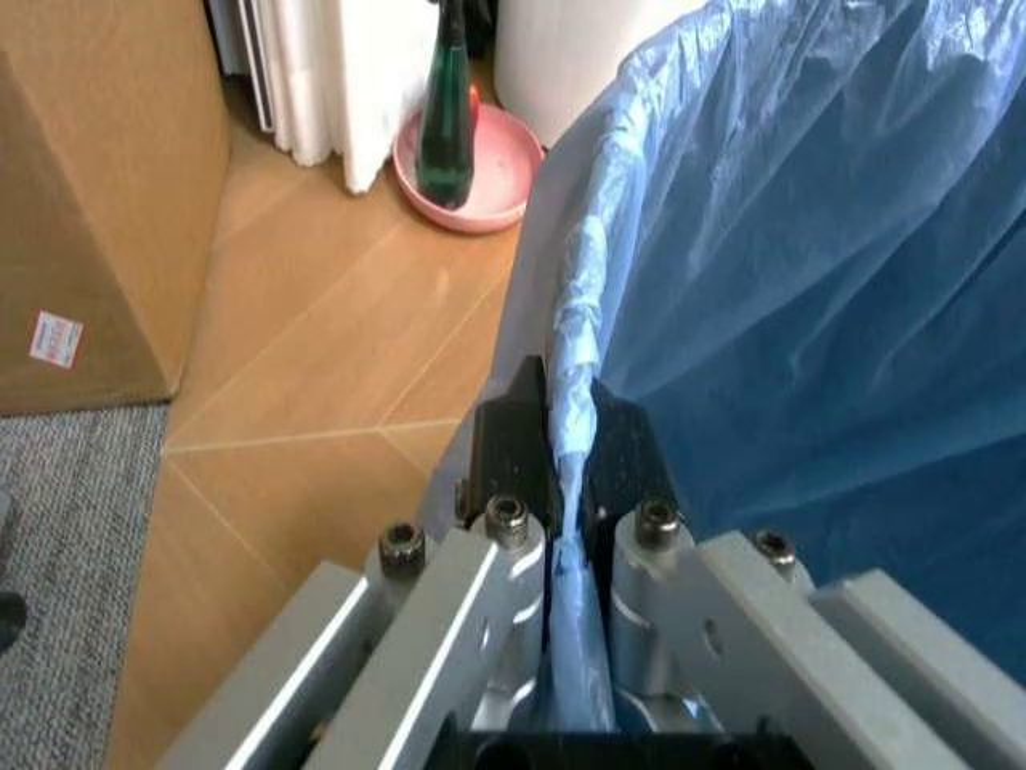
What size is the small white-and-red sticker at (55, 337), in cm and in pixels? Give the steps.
Real span: about 4.3 cm
Edges: (48, 363), (62, 316)
Span in the image = sqrt((62 - 48)^2 + (363 - 316)^2) = 49 px
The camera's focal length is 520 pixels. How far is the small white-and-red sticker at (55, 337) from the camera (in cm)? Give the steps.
Depth = focal length * real span / span in the image = 520 * 4.3 / 49 = 45.6 cm
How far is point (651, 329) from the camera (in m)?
0.212
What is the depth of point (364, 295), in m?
0.611
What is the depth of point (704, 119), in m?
0.163
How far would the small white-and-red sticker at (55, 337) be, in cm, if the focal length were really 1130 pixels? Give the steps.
Depth = focal length * real span / span in the image = 1130 * 4.3 / 49 = 99.2 cm
